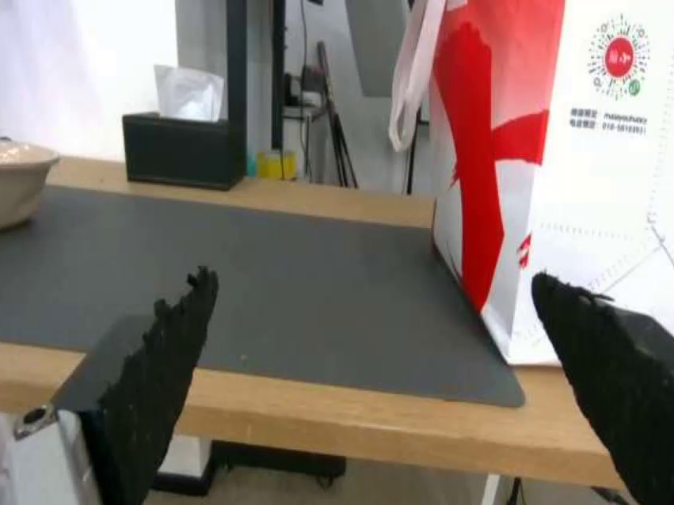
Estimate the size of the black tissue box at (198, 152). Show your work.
Actual size ≈ 22.8 cm
Edge pixels: (125, 144), (245, 157)
Apparent size = √((245 − 125)² + (157 − 144)²) = 121 px
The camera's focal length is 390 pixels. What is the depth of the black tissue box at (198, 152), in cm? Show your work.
Depth = focal length × actual size ÷ apparent size = 390 × 22.8 ÷ 121 = 73.5 cm
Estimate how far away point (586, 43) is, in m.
0.278
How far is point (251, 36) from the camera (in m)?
1.141
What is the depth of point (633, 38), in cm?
27.7
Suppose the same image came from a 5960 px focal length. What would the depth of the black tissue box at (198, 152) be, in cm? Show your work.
Depth = focal length × actual size ÷ apparent size = 5960 × 22.8 ÷ 121 = 1123.0 cm
